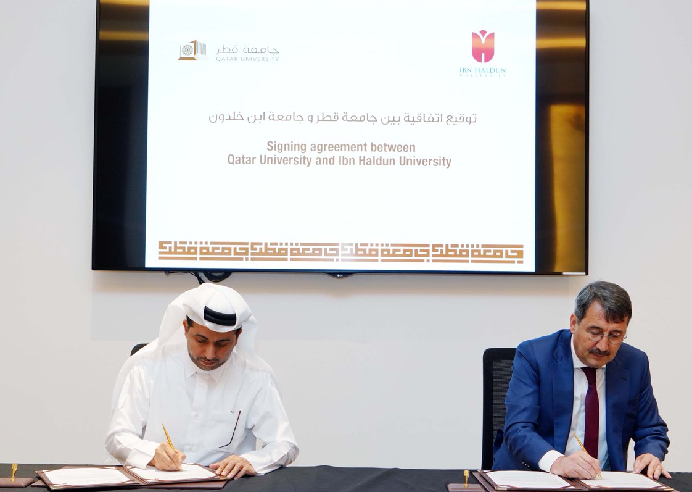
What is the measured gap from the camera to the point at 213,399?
2.76 meters

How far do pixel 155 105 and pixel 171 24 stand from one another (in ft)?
1.49

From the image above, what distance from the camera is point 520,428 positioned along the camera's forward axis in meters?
2.66

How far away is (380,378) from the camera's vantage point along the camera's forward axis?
392cm

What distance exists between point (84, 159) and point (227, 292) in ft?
5.61

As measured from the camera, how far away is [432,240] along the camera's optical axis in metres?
3.84

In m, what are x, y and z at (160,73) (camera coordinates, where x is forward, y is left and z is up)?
(3.84, 1.01, 0.93)

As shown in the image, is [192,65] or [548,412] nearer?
[548,412]

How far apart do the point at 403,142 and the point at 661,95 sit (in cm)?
149

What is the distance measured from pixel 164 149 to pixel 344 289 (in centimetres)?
124

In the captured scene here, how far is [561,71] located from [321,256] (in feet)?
5.40

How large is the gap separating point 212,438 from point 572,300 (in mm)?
2212

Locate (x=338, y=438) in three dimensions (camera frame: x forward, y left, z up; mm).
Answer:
(3911, 39, -1064)

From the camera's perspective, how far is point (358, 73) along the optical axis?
3.88 metres

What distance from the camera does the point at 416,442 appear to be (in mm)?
3910

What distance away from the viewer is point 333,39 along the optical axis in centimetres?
387

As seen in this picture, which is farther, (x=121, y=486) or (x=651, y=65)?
(x=651, y=65)

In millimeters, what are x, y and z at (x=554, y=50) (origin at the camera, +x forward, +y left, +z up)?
(3882, -1134, 1065)

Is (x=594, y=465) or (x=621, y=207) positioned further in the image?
(x=621, y=207)

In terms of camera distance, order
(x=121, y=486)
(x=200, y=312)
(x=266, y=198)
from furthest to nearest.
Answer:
(x=266, y=198) > (x=200, y=312) > (x=121, y=486)

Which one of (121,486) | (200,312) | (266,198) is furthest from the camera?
(266,198)

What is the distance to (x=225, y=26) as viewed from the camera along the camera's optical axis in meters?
3.85

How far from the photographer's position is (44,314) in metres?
3.89
